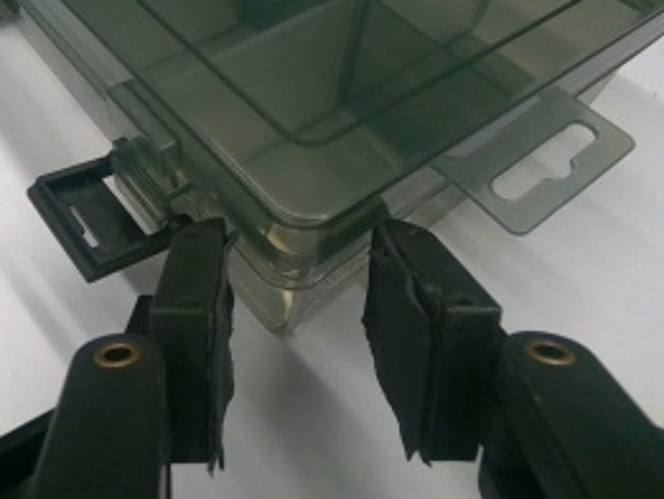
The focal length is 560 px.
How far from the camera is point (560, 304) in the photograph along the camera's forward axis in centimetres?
15.0

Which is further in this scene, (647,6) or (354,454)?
(647,6)

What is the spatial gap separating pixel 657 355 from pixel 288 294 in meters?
0.10

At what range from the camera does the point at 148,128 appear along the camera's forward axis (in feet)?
0.30

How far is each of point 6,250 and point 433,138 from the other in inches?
4.21

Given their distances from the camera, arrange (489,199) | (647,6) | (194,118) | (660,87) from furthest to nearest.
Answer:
(660,87) > (647,6) > (489,199) > (194,118)

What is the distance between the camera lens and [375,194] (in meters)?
0.09

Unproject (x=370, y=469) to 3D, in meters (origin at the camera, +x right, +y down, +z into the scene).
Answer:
(0.008, 0.047, 0.121)

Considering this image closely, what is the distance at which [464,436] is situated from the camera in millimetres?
74

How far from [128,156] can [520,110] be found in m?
0.08

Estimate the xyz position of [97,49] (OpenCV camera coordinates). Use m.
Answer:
(-0.044, -0.038, 0.098)

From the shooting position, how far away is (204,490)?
0.370ft

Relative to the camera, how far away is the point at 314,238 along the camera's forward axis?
8.3cm

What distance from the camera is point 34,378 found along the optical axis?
0.12m

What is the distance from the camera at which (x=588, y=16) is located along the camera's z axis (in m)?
0.14

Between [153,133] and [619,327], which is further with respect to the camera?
[619,327]

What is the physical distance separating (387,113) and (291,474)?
7.6 cm

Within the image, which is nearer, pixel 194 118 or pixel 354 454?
pixel 194 118

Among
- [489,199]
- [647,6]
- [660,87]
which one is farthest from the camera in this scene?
[660,87]

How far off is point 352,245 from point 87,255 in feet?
0.17

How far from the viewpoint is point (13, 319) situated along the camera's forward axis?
0.12m

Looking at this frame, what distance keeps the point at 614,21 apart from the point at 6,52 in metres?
0.17

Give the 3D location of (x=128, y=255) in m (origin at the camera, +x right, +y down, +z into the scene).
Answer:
(-0.039, 0.001, 0.102)
